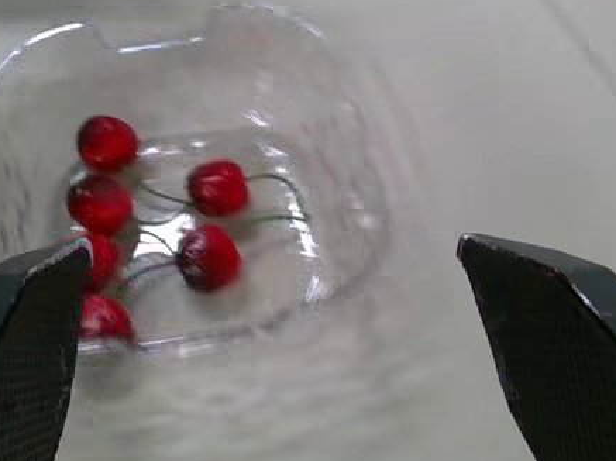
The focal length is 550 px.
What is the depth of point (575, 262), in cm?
7.7
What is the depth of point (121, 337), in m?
0.25
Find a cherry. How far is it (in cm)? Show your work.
Pixel: (107, 141)
Edges: (76, 144), (137, 144)
Apparent size = 137 - 76 = 61 px
Real size: about 3.1 cm
Distance from the camera = focal length * real size / apparent size = 550 * 3.1 / 61 = 28.0 cm
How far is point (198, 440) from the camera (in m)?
0.23
